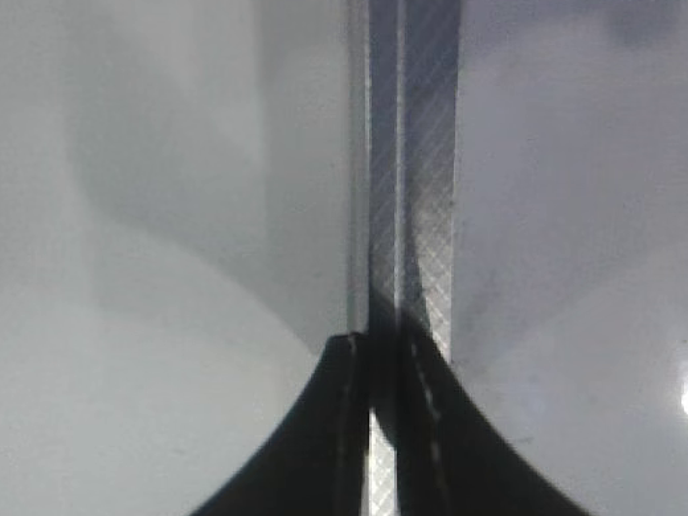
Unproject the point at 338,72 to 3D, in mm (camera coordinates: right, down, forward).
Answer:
(-1, -33, 114)

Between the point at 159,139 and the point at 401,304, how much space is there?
54 mm

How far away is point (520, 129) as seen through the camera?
0.116 metres

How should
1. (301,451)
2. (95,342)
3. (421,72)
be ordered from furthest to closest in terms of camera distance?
(95,342), (421,72), (301,451)

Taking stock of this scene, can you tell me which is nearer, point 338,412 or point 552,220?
point 338,412

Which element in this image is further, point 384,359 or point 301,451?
point 384,359

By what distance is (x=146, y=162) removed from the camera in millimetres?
118

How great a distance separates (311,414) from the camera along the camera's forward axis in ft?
0.295

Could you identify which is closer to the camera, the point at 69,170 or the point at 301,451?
the point at 301,451

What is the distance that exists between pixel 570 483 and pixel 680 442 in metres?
0.027

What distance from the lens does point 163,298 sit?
12.9 centimetres

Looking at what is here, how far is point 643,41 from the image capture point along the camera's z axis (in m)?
0.112

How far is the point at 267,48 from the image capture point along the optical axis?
4.42 inches

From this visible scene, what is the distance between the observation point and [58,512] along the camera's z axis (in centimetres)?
14.5

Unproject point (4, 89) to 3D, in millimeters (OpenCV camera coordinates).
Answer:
(-57, -28, 110)

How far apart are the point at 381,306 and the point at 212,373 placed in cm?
3.9

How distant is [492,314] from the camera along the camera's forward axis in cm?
13.0

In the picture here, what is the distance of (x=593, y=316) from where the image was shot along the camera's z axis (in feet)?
0.437

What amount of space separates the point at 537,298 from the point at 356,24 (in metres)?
0.064

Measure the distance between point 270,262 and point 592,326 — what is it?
6.7cm

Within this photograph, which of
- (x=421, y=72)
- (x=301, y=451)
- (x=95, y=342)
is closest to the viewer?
(x=301, y=451)

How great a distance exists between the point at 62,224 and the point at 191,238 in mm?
22

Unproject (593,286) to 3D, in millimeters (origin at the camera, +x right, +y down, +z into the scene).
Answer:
(50, 6, 131)
